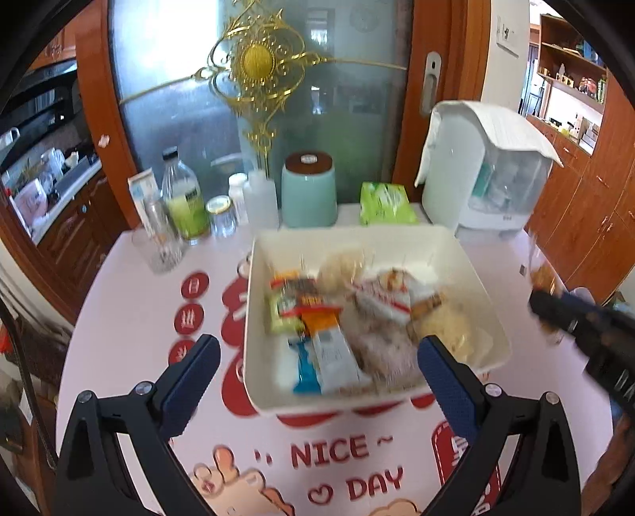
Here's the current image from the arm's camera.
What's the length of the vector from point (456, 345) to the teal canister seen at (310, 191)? 332 mm
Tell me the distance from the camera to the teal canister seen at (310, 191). 413 mm
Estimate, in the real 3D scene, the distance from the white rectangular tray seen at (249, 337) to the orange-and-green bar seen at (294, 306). 79 mm
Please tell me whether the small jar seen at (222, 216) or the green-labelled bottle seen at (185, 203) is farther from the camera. The small jar
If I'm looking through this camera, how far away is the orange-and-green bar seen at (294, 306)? 306 mm
